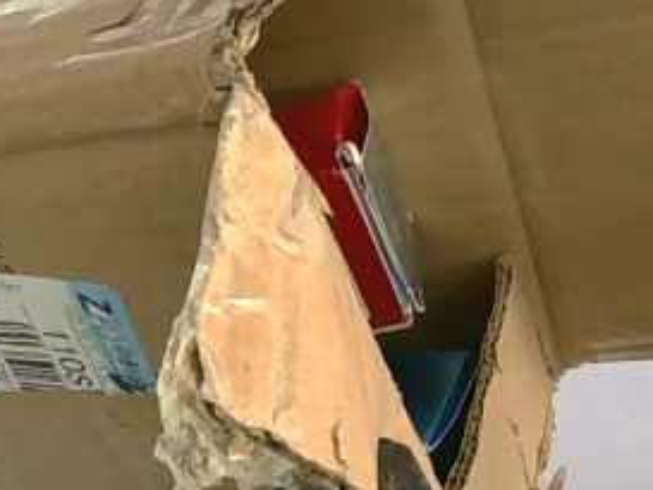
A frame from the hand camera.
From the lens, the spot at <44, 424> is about 0.195 m away.
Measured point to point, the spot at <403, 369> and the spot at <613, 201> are 0.068 m apart.
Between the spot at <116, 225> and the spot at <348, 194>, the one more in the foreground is the spot at <116, 225>.
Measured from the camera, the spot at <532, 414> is 0.250 m away.
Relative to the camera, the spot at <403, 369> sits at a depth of 0.238 m.
